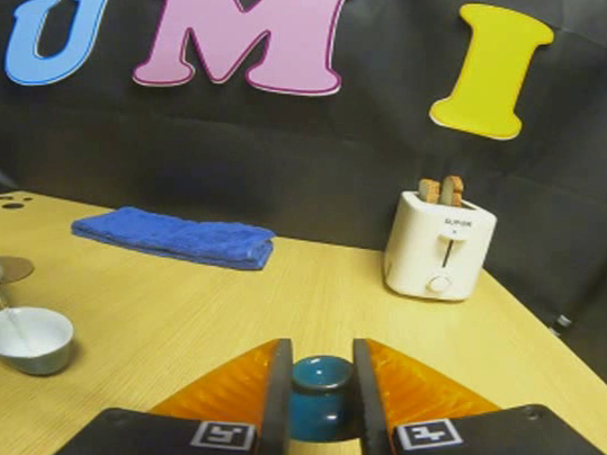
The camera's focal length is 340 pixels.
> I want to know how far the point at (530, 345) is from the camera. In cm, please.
Close to 32.4 cm.
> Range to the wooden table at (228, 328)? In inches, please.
I'd estimate 12.6 in.
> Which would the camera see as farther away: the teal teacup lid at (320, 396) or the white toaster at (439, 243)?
The white toaster sits farther back.
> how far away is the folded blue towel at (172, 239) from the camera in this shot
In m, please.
Depth: 0.505 m.
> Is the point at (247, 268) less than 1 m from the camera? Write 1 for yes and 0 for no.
1
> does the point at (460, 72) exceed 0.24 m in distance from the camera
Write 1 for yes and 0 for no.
1
